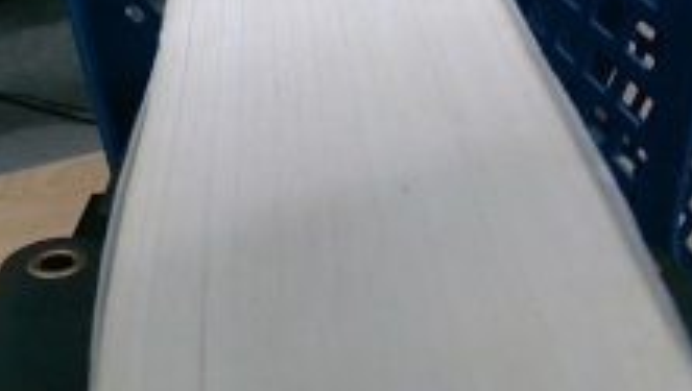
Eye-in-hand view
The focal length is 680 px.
Prompt: Please verify whether the lens is less than 800 millimetres from the spot at pixel (48, 10). (yes/no)
Response: no

Prompt: how far away is the spot at pixel (349, 348) from the camera in this shot
Response: ~65 millimetres

Prompt: How far do you reckon the spot at pixel (374, 292) is from the spot at pixel (421, 283)?
Response: ~5 millimetres

